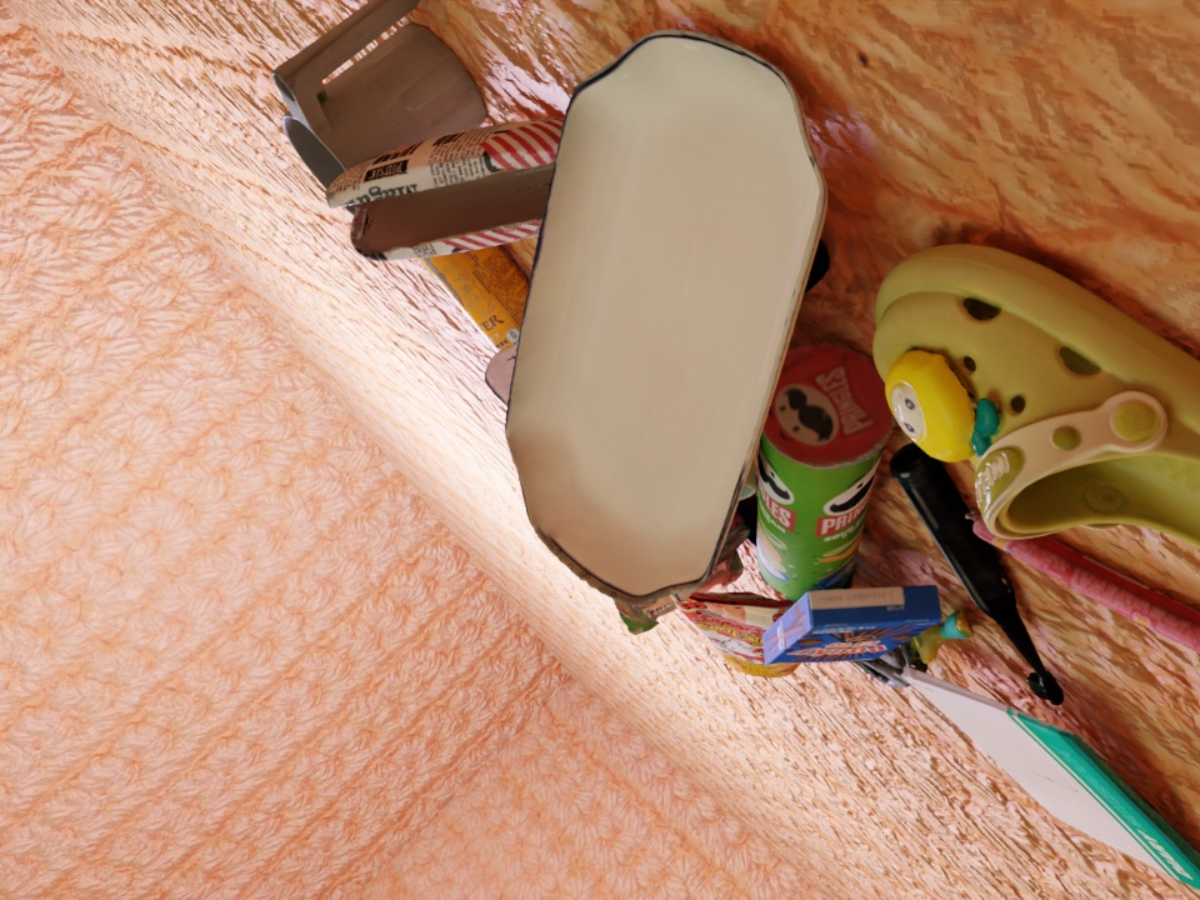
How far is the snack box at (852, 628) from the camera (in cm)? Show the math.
Opposite edges: (767, 628), (942, 620)
Physical size across the line of sight: about 12.0 cm
Size in the image = sqrt((942 - 767)^2 + (628 - 620)^2) = 175 px
Focal length: about 1150 px
Depth = focal length * physical size / size in the image = 1150 * 12.0 / 175 = 78.9 cm
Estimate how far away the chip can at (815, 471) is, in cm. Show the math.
Opposite edges: (851, 348), (781, 595)
Physical size across the line of sight: about 15.3 cm
Size in the image = sqrt((851 - 781)^2 + (595 - 348)^2) = 257 px
Depth = focal length * physical size / size in the image = 1150 * 15.3 / 257 = 68.5 cm
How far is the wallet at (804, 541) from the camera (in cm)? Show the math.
Opposite edges: (796, 468), (796, 600)
Physical size across the line of sight: about 10.1 cm
Size in the image = 600 - 468 = 132 px
Depth = focal length * physical size / size in the image = 1150 * 10.1 / 132 = 88.0 cm
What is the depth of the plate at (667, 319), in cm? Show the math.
Opposite edges: (721, 39), (605, 591)
Physical size across the line of sight: about 26.5 cm
Size in the image = sqrt((721 - 605)^2 + (591 - 39)^2) = 564 px
Depth = focal length * physical size / size in the image = 1150 * 26.5 / 564 = 54.0 cm
